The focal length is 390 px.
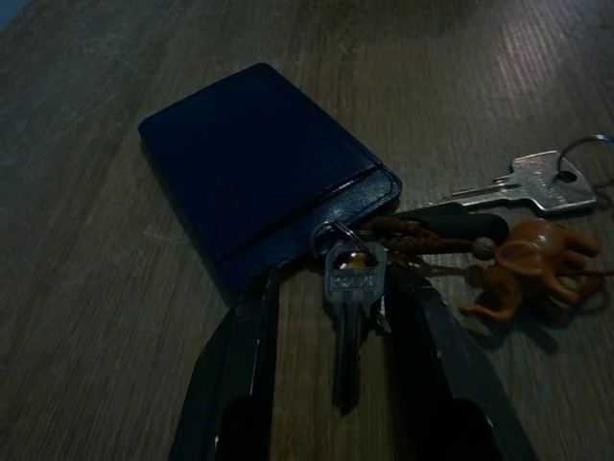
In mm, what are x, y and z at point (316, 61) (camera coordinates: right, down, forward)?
(6, -94, 205)

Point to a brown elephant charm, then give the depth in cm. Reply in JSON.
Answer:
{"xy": [527, 269], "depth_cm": 10.0}

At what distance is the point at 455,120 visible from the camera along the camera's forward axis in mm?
158

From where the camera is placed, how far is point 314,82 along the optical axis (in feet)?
0.637

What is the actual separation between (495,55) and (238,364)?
188 millimetres

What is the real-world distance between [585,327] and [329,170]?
0.092m

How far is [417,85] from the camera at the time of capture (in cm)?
17.7

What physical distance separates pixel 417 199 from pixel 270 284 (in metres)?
0.070

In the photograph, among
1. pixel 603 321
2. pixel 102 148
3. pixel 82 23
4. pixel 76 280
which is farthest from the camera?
pixel 82 23

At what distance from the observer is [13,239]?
0.539 feet

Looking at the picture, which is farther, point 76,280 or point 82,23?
point 82,23

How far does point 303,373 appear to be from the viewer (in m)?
0.106

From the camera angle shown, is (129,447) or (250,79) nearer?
(129,447)

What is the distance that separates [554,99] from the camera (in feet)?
0.509

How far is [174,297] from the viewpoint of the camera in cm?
13.2

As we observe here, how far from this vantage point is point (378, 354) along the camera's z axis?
4.17 inches

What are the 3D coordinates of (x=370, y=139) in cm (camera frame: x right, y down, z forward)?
(2.7, -4.0, 15.9)

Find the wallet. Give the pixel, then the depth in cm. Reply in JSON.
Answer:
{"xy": [249, 158], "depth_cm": 15.2}

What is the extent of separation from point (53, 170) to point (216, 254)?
0.124m
